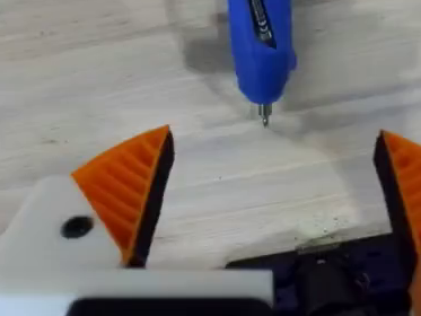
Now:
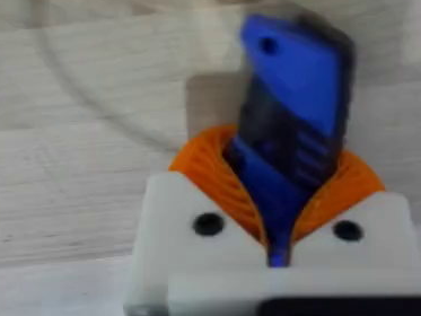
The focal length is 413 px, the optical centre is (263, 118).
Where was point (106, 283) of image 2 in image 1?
[147, 63]
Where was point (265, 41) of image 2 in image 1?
out of view
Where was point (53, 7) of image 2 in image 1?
out of view
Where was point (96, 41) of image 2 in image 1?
out of view
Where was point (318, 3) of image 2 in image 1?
out of view
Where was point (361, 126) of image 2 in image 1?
out of view
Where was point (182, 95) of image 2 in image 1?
out of view
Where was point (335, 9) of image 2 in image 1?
out of view
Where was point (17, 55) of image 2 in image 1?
out of view
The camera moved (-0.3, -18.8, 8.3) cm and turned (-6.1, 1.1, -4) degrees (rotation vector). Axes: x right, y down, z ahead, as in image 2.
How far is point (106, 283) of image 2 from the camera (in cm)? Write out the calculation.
In image 1: (147, 63)
Lens distortion: small
Corrected for the turn = (147, 63) rotated by (6.1, -1.1, 4) degrees = (142, 8)
Parallax in y = 8 - 283 = -275 px
Pixels from centre = 8 - 118 = -110 px
Depth = (focal length · move down - pixels from centre · move ahead) / parallax = (413 · (-18.8) - (-110) · 8.3) / (-275) = (-7764.4 - (-913)) / (-275) = -6851.4 / (-275) = 24.9 cm
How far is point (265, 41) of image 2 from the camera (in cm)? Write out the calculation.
In image 1: out of view, so can't triangulate
Estimated depth ≈ 16.6 cm
